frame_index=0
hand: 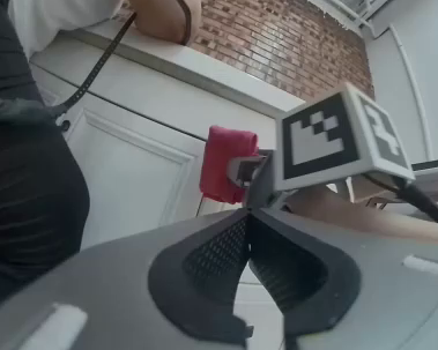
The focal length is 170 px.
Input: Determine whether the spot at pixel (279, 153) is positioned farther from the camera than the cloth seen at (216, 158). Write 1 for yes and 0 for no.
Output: 0
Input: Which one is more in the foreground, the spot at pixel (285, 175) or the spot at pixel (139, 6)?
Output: the spot at pixel (285, 175)
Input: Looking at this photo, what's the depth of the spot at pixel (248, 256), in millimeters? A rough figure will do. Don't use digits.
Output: one hundred eighteen millimetres
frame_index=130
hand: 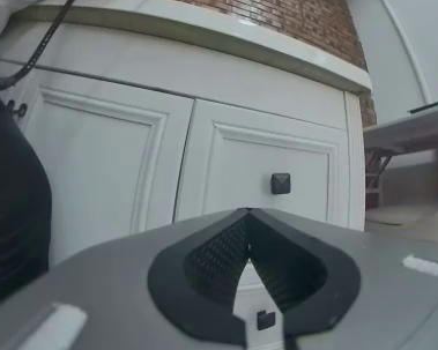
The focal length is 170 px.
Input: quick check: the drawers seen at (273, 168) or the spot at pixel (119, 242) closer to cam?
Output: the spot at pixel (119, 242)
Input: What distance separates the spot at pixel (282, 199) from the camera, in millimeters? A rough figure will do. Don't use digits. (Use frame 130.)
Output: two hundred fifty-eight millimetres
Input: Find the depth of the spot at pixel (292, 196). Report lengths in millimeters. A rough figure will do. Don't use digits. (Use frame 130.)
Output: two hundred sixty-one millimetres
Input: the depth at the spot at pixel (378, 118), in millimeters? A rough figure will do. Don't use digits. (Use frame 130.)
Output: nine hundred nine millimetres
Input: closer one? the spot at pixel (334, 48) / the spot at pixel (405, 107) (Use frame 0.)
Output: the spot at pixel (405, 107)
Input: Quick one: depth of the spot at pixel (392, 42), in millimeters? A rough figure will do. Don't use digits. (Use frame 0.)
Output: eight hundred thirty millimetres
